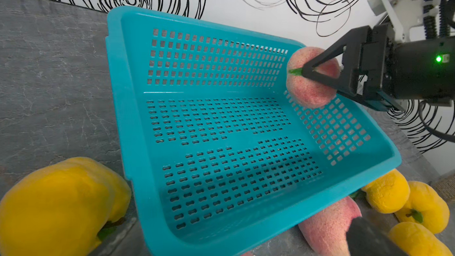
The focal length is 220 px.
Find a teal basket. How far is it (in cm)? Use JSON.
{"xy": [238, 162], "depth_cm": 30.8}
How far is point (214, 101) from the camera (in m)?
0.370
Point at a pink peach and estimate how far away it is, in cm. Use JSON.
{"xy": [324, 228], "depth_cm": 24.0}
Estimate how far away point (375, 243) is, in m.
0.077
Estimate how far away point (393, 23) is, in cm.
23.9
